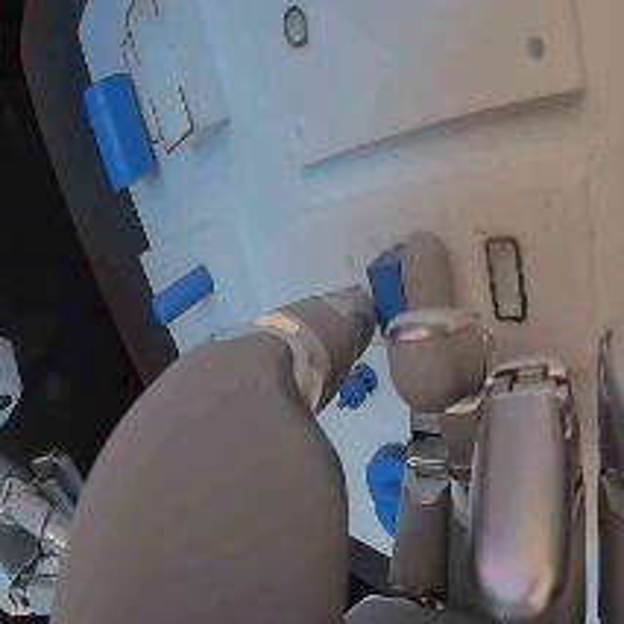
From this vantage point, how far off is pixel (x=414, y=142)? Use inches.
4.9 in
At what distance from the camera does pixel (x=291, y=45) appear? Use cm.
13.5 cm
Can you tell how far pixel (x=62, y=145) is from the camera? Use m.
0.434 m
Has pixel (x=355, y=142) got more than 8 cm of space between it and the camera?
Yes
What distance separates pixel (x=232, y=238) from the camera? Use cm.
22.3 cm
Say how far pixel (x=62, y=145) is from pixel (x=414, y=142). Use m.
0.475 m
